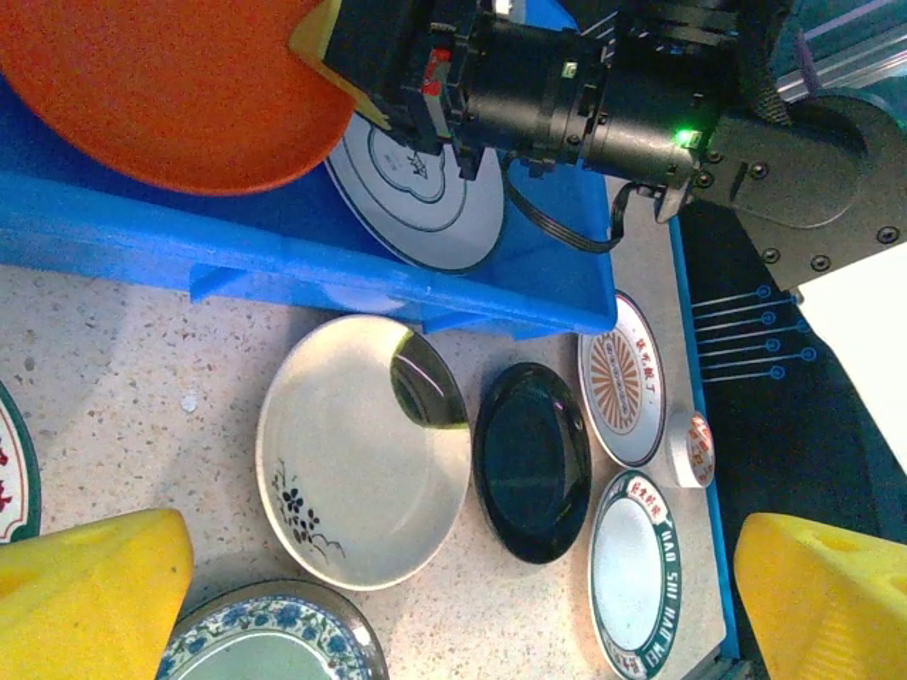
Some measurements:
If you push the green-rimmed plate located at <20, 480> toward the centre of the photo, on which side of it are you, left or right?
left
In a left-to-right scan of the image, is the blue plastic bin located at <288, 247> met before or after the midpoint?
before
